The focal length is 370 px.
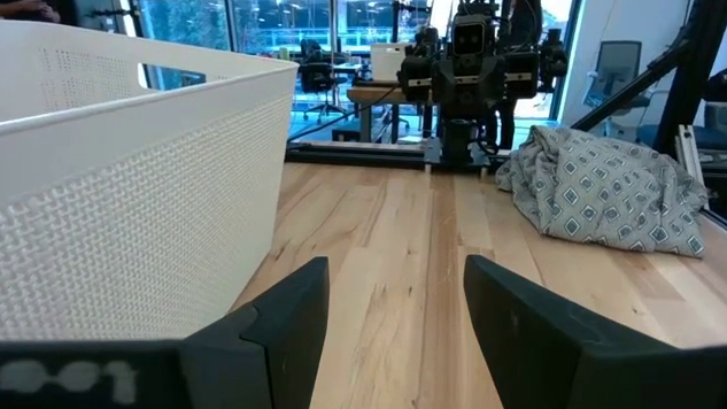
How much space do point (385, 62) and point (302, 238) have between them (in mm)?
2113

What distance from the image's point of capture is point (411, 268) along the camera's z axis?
1.395ft

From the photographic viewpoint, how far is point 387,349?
0.310 m

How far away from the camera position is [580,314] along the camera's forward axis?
6.8 centimetres

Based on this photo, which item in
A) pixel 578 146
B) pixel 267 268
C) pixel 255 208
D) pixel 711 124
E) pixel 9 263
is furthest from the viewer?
pixel 711 124

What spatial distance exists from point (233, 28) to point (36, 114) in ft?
17.818

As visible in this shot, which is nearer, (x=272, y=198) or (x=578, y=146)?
(x=272, y=198)

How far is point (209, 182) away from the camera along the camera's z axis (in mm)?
247

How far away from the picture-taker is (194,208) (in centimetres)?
23.7

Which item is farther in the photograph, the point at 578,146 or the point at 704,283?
the point at 578,146

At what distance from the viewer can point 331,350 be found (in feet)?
1.016

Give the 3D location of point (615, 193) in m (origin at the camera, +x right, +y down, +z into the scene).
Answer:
(0.326, -0.014, 0.476)

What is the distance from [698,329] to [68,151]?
472mm

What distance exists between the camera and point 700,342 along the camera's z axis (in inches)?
12.32

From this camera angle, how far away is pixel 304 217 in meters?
0.547

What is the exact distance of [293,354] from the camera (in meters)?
0.070

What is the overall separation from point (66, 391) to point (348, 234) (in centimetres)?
46.6

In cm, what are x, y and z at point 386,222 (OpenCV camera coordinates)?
(3.3, 2.6, 53.4)

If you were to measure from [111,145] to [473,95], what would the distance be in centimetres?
49.6

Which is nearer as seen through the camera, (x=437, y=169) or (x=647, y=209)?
(x=647, y=209)

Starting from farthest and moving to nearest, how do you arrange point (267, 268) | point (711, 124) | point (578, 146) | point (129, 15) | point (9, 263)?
point (129, 15) → point (711, 124) → point (578, 146) → point (267, 268) → point (9, 263)

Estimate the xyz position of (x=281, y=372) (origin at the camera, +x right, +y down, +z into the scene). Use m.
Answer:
(-0.014, 0.030, 0.065)

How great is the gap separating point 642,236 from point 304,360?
1.681ft
